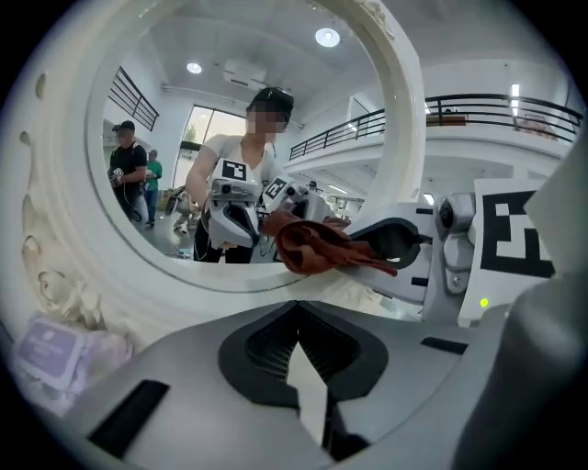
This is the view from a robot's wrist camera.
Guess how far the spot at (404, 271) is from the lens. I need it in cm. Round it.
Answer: 10 cm
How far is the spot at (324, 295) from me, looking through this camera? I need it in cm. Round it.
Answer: 20 cm
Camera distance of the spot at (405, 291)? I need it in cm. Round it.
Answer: 9 cm
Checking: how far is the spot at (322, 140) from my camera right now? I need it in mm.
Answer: 4124 mm
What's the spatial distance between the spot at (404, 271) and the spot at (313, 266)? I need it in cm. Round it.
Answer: 8 cm
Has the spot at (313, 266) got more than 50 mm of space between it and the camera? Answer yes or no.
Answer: Yes
